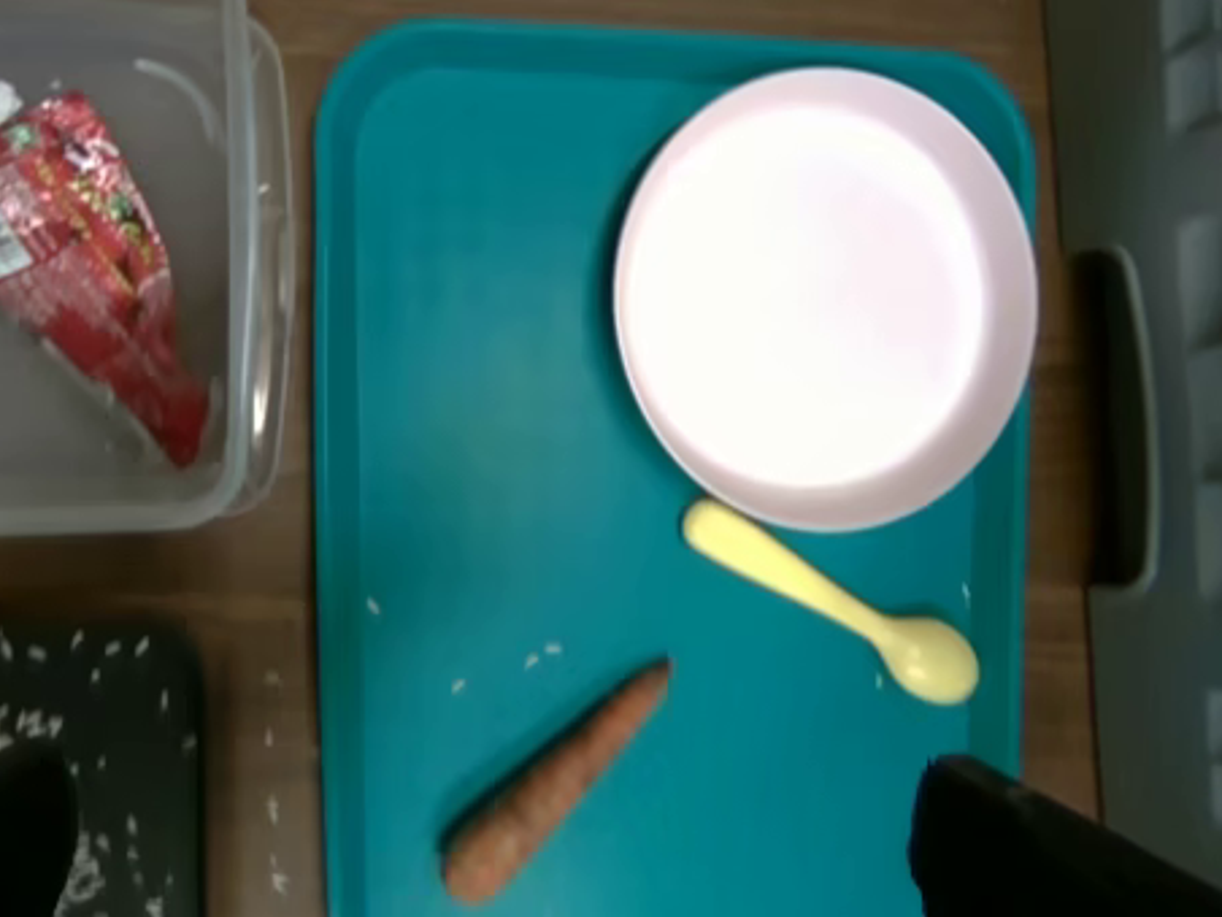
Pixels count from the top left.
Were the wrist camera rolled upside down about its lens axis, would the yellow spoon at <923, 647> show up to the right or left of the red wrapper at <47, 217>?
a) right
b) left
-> b
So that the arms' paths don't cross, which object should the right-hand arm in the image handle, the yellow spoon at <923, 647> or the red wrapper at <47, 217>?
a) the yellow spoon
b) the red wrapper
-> a
